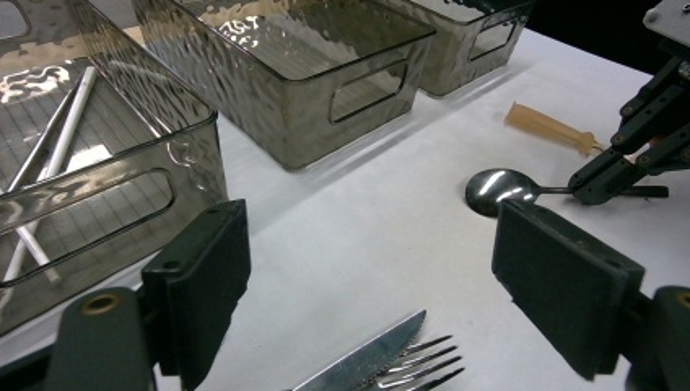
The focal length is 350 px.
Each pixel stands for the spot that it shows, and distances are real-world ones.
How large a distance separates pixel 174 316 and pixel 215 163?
0.147 metres

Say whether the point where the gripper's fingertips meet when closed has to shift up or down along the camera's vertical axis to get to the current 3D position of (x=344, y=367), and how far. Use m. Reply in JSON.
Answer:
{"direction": "down", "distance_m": 0.077}

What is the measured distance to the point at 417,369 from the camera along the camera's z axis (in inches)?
7.12

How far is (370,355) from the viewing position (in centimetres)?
17.9

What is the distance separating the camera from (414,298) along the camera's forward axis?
20.7cm

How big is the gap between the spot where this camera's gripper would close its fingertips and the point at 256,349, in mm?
111

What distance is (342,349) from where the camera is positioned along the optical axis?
7.23 inches

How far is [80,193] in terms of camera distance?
153 mm

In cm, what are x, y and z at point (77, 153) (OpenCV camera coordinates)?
(-19.6, -3.1, 25.6)

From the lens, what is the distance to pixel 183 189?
7.60 inches

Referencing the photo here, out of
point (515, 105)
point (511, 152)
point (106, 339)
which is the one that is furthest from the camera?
point (515, 105)

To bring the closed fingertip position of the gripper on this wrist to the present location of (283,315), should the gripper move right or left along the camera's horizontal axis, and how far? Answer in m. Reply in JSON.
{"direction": "left", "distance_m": 0.043}

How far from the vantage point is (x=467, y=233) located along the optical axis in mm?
245

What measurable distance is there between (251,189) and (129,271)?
0.091 metres

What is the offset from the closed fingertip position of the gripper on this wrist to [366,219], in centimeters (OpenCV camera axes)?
(0.6, 0.8, 13.2)

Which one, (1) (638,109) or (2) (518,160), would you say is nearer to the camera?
(1) (638,109)

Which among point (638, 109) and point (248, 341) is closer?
point (248, 341)

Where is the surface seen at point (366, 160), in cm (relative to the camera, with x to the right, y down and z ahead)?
(1.8, -2.9, 28.6)

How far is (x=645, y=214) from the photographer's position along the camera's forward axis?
0.277 metres

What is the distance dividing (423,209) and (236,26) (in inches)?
13.11

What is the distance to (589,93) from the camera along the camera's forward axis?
1.327 ft

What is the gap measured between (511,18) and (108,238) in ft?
1.329

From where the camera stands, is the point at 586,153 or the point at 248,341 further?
the point at 586,153

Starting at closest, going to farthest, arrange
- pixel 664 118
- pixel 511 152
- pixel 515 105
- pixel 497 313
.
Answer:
pixel 497 313 → pixel 664 118 → pixel 511 152 → pixel 515 105

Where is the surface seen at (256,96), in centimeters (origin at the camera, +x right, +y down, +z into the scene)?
(-6.2, -6.9, 24.7)

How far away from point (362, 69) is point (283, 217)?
0.380 ft

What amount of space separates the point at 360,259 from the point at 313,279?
0.107 ft
